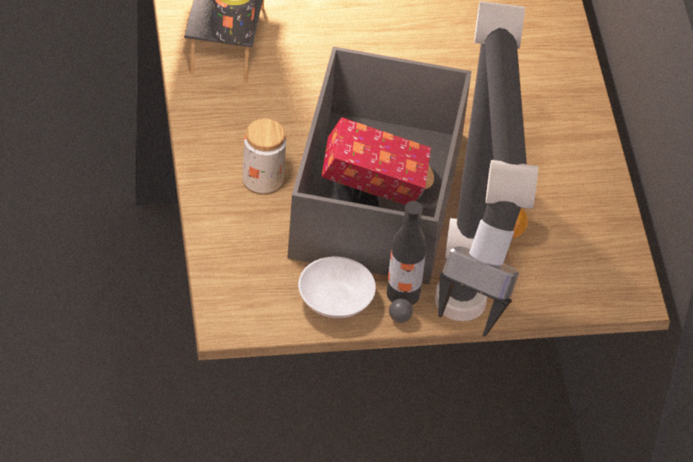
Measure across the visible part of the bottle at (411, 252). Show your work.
Actual span ≈ 6.0 cm
Edge pixels: (391, 250), (425, 254)
Span in the image = √((425 − 391)² + (254 − 250)²) = 34 px
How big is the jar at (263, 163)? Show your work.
Actual span ≈ 13.8 cm
Edge pixels: (262, 192), (266, 119)
Span in the image = √((266 − 262)² + (192 − 119)²) = 73 px
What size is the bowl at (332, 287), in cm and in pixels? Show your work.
Actual span ≈ 13.4 cm
Edge pixels: (299, 287), (375, 287)
Span in the image = 375 − 299 = 76 px
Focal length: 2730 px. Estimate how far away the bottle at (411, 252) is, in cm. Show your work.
Depth = focal length × actual span ÷ span in the image = 2730 × 6.0 ÷ 34 = 481.8 cm
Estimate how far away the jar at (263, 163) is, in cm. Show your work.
Depth = focal length × actual span ÷ span in the image = 2730 × 13.8 ÷ 73 = 516.1 cm
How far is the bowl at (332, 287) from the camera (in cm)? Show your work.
Depth = focal length × actual span ÷ span in the image = 2730 × 13.4 ÷ 76 = 481.3 cm
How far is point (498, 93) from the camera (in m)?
4.40
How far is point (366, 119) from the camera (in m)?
5.14
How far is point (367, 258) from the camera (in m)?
4.86
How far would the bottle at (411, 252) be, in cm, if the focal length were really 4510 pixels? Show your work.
Depth = focal length × actual span ÷ span in the image = 4510 × 6.0 ÷ 34 = 795.9 cm
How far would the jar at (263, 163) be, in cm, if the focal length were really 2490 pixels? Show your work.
Depth = focal length × actual span ÷ span in the image = 2490 × 13.8 ÷ 73 = 470.7 cm
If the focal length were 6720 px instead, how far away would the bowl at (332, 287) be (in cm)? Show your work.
Depth = focal length × actual span ÷ span in the image = 6720 × 13.4 ÷ 76 = 1184.8 cm
